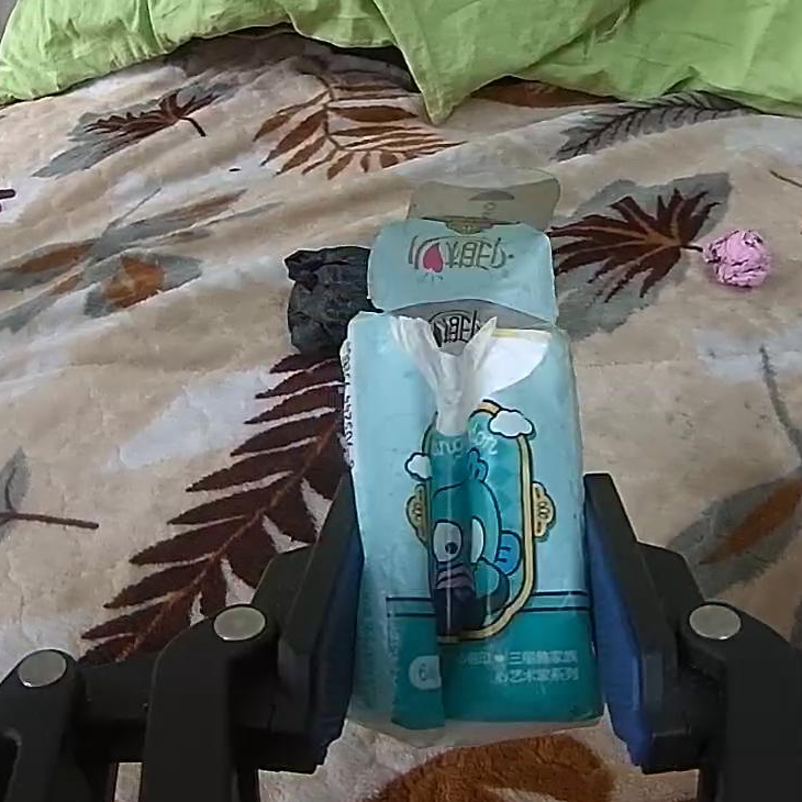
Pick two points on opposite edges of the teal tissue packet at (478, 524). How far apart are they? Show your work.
Physical size ≈ 3.4 cm
Edge pixels: (359, 528), (582, 522)
Apparent size = √((582 - 359)² + (528 - 522)²) = 223 px
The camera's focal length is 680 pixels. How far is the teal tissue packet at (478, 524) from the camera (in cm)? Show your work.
Depth = focal length × physical size / apparent size = 680 × 3.4 / 223 = 10.4 cm
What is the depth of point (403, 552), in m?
0.097
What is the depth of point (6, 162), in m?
0.422
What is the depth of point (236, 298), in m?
0.285
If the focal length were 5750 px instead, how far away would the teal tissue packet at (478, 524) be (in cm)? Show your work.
Depth = focal length × physical size / apparent size = 5750 × 3.4 / 223 = 87.7 cm
